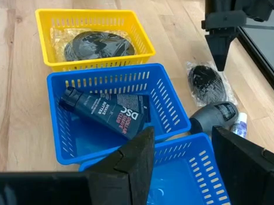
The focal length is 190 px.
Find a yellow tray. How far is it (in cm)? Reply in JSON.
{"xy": [143, 42], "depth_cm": 31.3}
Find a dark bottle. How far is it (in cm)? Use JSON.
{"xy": [103, 112], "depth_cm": 22.4}
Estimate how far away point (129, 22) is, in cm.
34.2
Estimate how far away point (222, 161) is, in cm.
9.0
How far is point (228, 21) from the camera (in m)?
0.264
